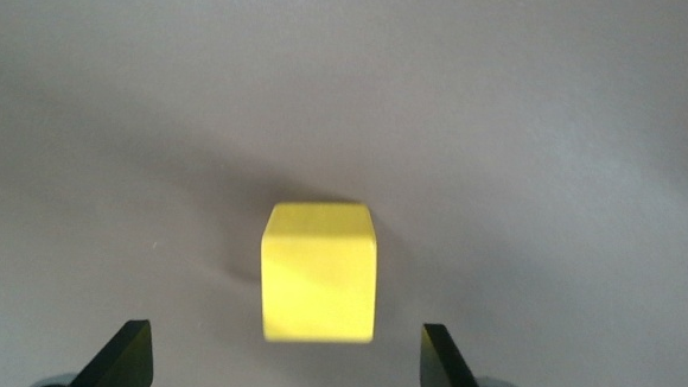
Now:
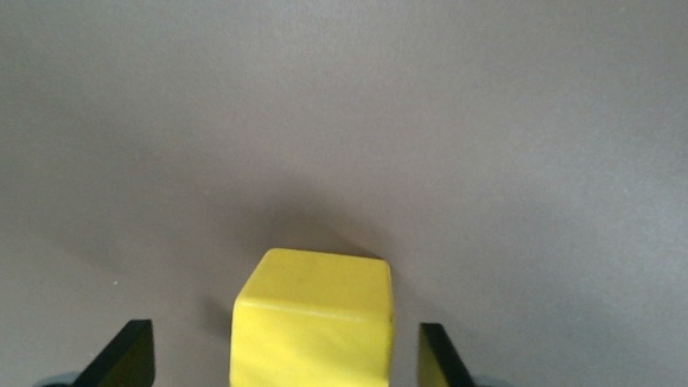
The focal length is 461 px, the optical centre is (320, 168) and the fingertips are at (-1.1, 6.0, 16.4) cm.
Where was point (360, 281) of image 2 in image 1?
[348, 220]
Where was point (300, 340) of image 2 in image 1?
[311, 262]
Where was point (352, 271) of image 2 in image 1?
[341, 213]
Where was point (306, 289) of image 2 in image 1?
[310, 227]
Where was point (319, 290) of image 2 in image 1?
[320, 227]
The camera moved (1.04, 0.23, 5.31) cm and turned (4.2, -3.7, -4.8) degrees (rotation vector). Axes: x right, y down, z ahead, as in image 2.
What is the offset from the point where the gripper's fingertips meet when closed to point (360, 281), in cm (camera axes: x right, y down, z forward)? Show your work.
Match in image 1: (348, 220)
Lens distortion: small
Corrected for the turn = (348, 220) rotated by (-4.2, 3.7, 4.8) degrees = (373, 258)
Shift in y = 258 - 281 = -23 px
Pixels from centre = 258 - 168 = 90 px
Depth = (focal length * move down - pixels from centre * move ahead) / shift = (461 * 0.23 - 90 * 5.31) / (-23) = (106.03 - 477.9) / (-23) = -371.87 / (-23) = 16.2 cm
Right of the camera = (x - centre x) * depth / focal length = (360 - 320) * 16.2 / 461 = 1.4 cm
Down from the camera = (y - centre y) * depth / focal length = (281 - 168) * 16.2 / 461 = 4.0 cm
From the fingertips = (right, down, depth) - fingertips = (1.4, 4.0, 16.2) - (-1.1, 6.0, 16.4) = (2.5, -2.0, -0.2) cm
Between the fingers? no
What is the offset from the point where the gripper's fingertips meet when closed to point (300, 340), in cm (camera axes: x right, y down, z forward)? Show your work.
Match in image 1: (311, 262)
Lens distortion: small
Corrected for the turn = (311, 262) rotated by (-4.2, 3.7, 4.8) degrees = (331, 298)
Shift in y = 298 - 340 = -42 px
Pixels from centre = 298 - 168 = 130 px
Depth = (focal length * move down - pixels from centre * move ahead) / shift = (461 * 0.23 - 130 * 5.31) / (-42) = (106.03 - 690.3) / (-42) = -584.27 / (-42) = 13.9 cm
Right of the camera = (x - centre x) * depth / focal length = (300 - 320) * 13.9 / 461 = -0.6 cm
Down from the camera = (y - centre y) * depth / focal length = (340 - 168) * 13.9 / 461 = 5.2 cm
From the fingertips = (right, down, depth) - fingertips = (-0.6, 5.2, 13.9) - (-1.1, 6.0, 16.4) = (0.5, -0.8, -2.5) cm
Between the fingers? maybe
